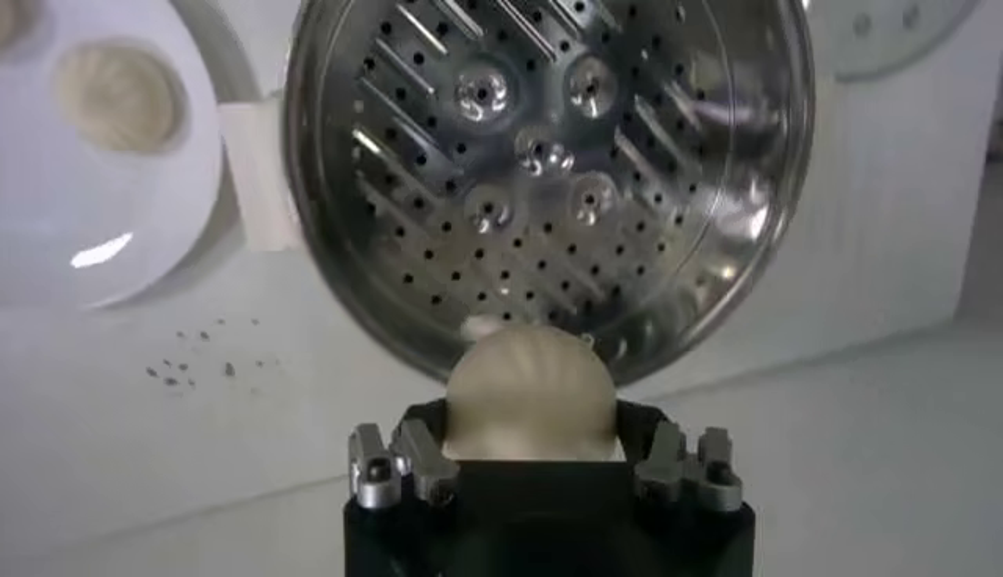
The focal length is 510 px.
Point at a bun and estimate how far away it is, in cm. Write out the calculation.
Location: (530, 392)
Edge pixels: (445, 388), (615, 388)
Apparent span = 615 − 445 = 170 px
Real span ≈ 7.5 cm
Distance = focal length × real span / apparent span = 510 × 7.5 / 170 = 22.5 cm
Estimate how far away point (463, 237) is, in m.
0.353
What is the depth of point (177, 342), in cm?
49.1
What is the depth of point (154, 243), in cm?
44.6
